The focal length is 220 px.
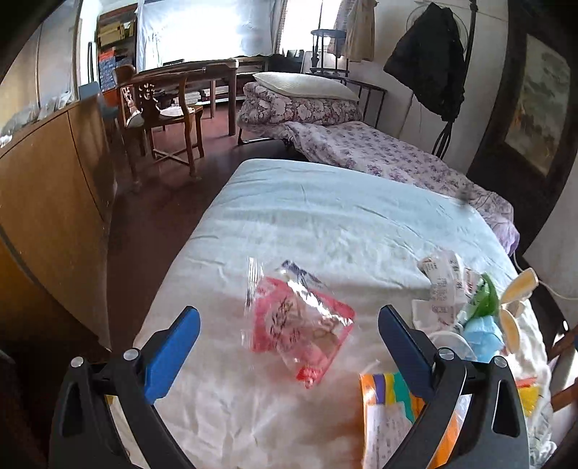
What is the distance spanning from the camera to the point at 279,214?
0.805ft

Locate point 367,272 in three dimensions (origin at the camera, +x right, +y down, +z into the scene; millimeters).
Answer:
(72, 26, 199)

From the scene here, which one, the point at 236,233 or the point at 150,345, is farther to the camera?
the point at 236,233

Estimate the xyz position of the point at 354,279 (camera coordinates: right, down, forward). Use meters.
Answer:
(0.058, 0.031, 0.192)

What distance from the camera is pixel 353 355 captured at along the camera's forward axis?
0.465ft

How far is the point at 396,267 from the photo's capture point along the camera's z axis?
0.681ft

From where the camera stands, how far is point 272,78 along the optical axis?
1100 millimetres

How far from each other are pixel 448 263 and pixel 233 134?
6.817 ft

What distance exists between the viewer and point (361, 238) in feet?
0.755

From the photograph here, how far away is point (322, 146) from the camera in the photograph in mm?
912

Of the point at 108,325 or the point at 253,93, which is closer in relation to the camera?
the point at 108,325

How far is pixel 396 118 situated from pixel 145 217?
1.830 meters

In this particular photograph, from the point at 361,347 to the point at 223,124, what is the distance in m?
2.471

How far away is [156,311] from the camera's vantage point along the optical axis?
0.504 ft

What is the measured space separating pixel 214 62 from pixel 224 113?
1154mm

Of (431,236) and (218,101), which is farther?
(218,101)

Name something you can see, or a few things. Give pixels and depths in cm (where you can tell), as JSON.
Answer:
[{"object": "crinkled red-and-clear plastic wrapper", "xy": [296, 328]}, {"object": "pale blue bed", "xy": [325, 217], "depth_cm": 24.8}]

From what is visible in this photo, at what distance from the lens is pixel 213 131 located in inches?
75.16
